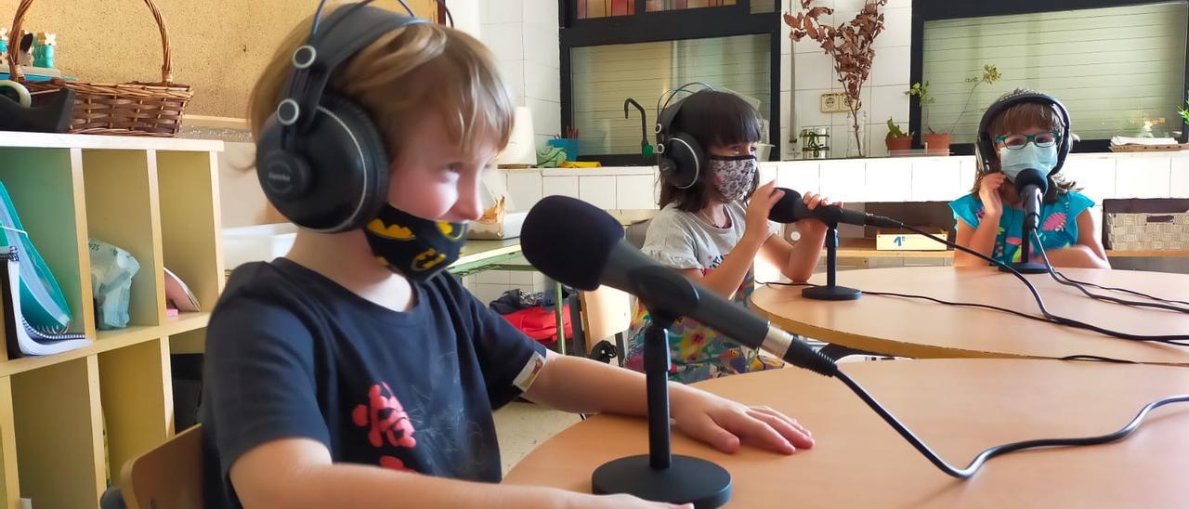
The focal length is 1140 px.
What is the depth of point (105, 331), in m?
1.787
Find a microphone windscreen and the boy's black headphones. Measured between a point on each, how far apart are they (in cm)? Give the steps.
Microphone windscreen: at (569, 241), depth ≈ 77.0 cm
Boy's black headphones: at (678, 144), depth ≈ 170.1 cm
Difference across the image ≈ 21.0 cm
Depth difference = 170.1 - 77.0 = 93.1 cm
Distance = sqrt(difference across the image^2 + depth difference^2) = sqrt(21.0^2 + 93.1^2) = 95.4 cm
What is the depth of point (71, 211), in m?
1.659
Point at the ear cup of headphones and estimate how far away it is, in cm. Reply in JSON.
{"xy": [326, 169], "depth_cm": 84.1}
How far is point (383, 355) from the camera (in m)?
0.930
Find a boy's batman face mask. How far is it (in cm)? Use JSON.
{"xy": [414, 242], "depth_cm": 89.8}
